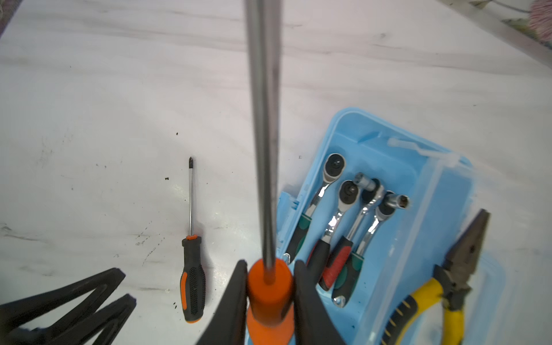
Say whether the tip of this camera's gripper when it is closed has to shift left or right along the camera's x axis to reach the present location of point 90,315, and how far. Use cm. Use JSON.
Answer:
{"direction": "left", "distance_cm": 11.9}

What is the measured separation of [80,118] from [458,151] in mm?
548

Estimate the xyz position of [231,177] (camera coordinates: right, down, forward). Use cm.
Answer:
(-5.3, 1.9, 27.5)

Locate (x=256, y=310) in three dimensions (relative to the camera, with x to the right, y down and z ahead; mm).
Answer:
(-5, 56, 78)

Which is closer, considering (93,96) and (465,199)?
(465,199)

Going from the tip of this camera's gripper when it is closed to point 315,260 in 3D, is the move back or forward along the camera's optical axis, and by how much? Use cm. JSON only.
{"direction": "forward", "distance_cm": 15.4}

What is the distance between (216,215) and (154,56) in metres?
0.241

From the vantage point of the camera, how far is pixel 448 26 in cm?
27.5

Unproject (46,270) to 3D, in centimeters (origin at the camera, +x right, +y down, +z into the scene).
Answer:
(-32.1, 14.6, 28.0)

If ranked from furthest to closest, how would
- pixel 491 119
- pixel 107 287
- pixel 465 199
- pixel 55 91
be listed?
1. pixel 55 91
2. pixel 491 119
3. pixel 465 199
4. pixel 107 287

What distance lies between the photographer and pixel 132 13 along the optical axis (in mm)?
295

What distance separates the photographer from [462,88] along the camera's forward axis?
0.270 m

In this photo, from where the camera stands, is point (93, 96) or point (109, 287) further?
point (93, 96)

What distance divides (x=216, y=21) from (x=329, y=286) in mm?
381

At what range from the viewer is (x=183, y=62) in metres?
0.288

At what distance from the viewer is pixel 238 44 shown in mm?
286

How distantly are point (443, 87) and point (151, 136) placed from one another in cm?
42.2

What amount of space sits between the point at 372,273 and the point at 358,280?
2.0 centimetres

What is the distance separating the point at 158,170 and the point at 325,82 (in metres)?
0.268

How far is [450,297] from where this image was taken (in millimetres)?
175

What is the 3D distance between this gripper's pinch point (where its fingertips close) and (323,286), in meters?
0.193

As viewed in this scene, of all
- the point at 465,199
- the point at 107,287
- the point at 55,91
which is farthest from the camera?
the point at 55,91

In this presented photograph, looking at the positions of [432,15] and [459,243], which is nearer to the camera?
[459,243]

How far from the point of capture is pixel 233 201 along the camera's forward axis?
0.897 feet

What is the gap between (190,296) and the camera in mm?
241

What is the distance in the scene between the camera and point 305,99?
0.278 m

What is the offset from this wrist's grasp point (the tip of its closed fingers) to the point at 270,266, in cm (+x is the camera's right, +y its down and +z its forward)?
(0.2, -1.4, -2.1)
